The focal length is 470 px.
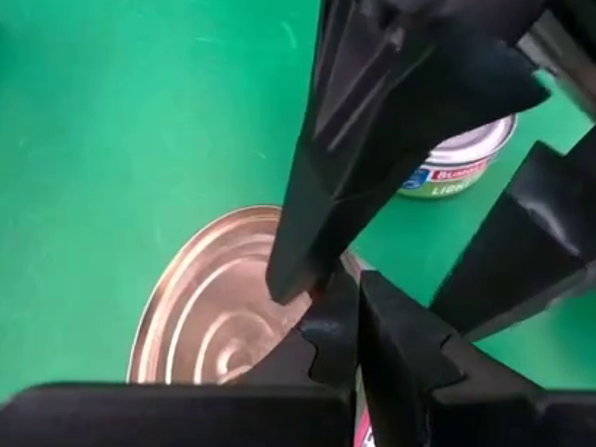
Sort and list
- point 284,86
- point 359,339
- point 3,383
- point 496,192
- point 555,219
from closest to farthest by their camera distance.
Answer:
point 359,339, point 555,219, point 3,383, point 496,192, point 284,86

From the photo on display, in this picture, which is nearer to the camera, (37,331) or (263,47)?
(37,331)

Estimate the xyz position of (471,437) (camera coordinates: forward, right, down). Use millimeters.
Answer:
(45, 17, 21)

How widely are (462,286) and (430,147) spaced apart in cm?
7.2

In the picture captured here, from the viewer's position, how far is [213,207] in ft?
0.747

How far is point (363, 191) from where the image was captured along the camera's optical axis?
96 mm

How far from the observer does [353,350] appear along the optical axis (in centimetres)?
7.1

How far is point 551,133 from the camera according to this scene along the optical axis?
265 millimetres

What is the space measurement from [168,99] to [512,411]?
252 millimetres

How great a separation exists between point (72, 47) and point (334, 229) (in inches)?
9.63

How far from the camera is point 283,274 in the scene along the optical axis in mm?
114

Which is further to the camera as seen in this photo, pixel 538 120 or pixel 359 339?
pixel 538 120

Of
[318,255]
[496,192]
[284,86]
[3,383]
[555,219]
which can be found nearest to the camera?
[318,255]

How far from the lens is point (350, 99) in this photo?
0.096m

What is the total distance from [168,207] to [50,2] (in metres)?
0.173

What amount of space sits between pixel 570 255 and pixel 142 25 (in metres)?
0.266

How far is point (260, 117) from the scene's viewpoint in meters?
0.257

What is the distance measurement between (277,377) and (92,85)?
247 millimetres

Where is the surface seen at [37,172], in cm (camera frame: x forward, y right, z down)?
(23.1, -12.7, -2.5)

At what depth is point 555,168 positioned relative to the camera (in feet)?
0.470

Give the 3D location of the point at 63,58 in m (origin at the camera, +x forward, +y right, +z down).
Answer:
(0.269, -0.134, -0.094)

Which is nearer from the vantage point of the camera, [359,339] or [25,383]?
[359,339]

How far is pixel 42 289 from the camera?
0.203 metres
